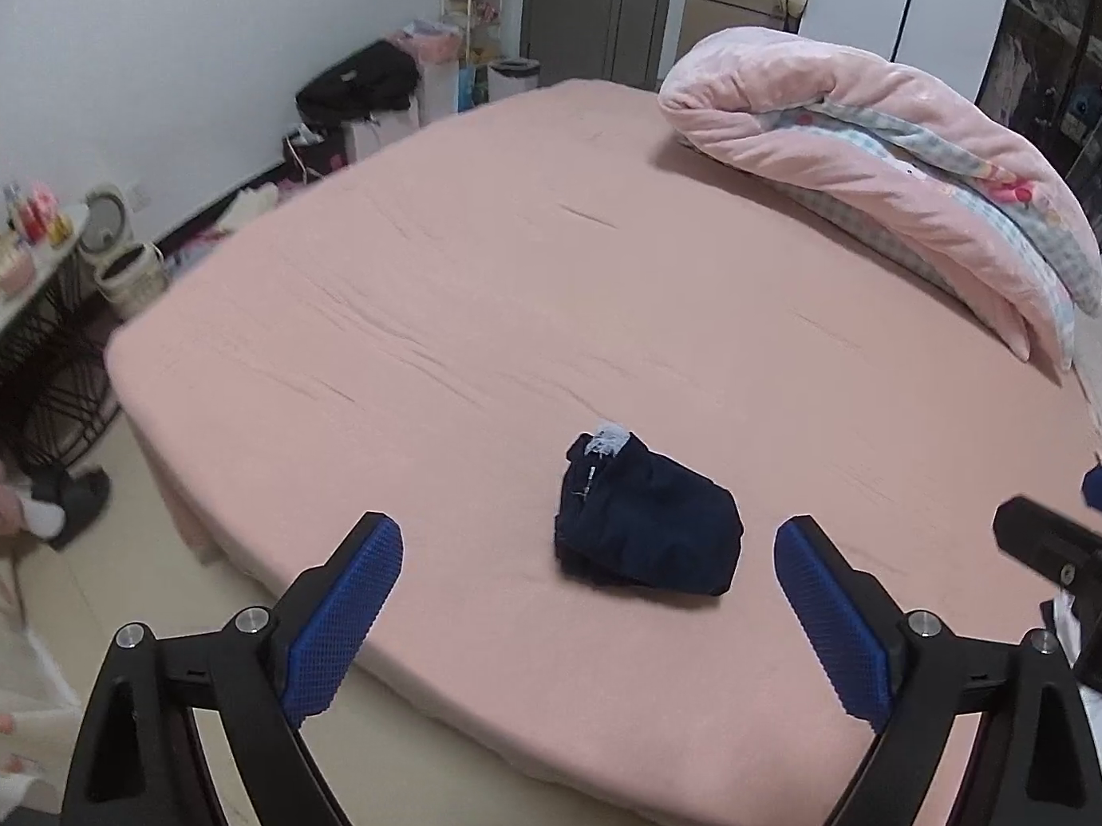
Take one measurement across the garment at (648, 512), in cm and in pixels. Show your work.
True size ≈ 14.3 cm
Edge pixels: (560, 496), (743, 530)
Apparent size = sqrt((743 - 560)^2 + (530 - 496)^2) = 186 px
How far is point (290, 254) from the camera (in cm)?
57.1
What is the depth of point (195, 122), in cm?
114.7
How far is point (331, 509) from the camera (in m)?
0.357
